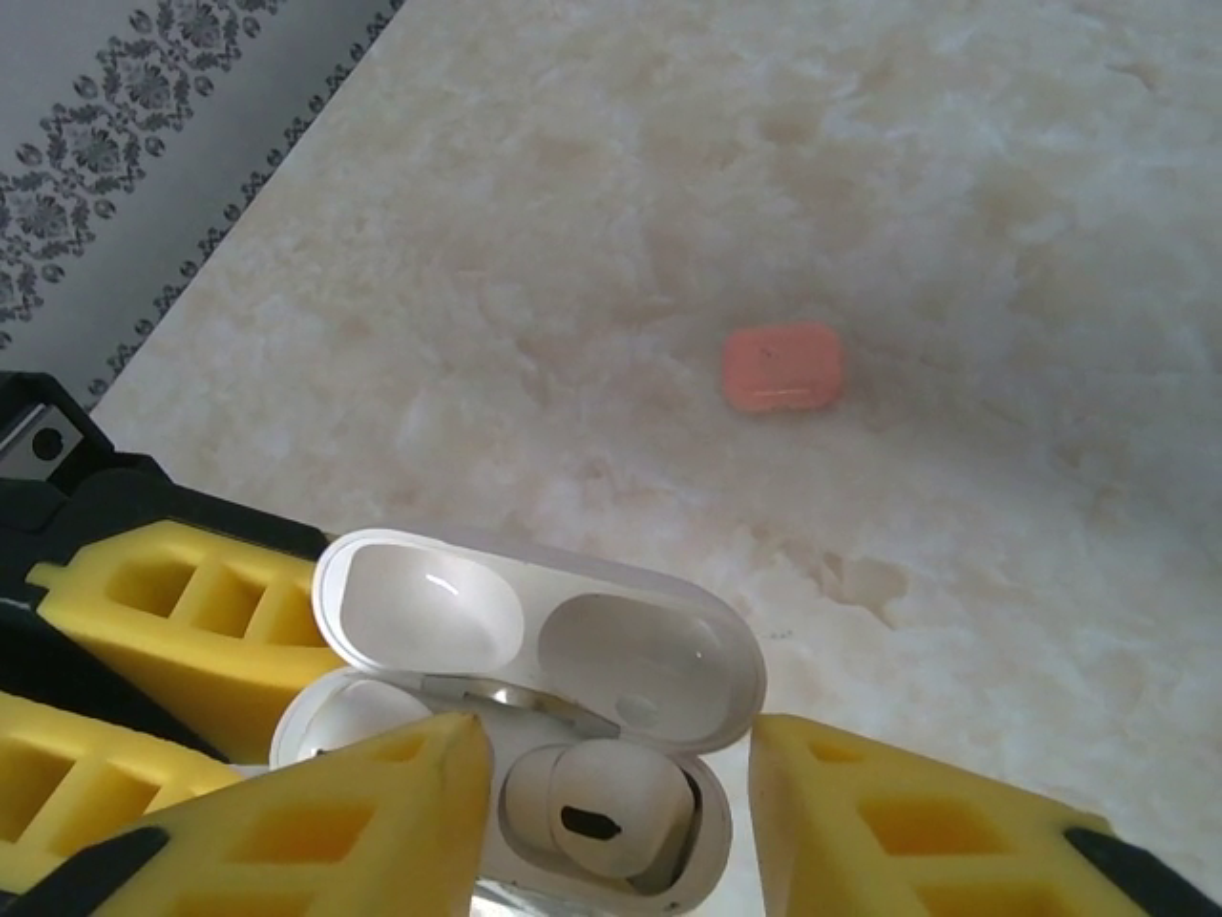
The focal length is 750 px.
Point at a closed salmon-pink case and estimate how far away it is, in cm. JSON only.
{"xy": [781, 369], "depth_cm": 37.3}
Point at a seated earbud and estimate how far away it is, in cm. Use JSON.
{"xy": [596, 805], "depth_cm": 9.0}
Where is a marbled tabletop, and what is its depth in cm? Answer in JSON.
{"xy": [993, 172], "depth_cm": 39.7}
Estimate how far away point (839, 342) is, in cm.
38.9
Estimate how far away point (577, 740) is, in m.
0.097
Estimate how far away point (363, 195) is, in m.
0.534
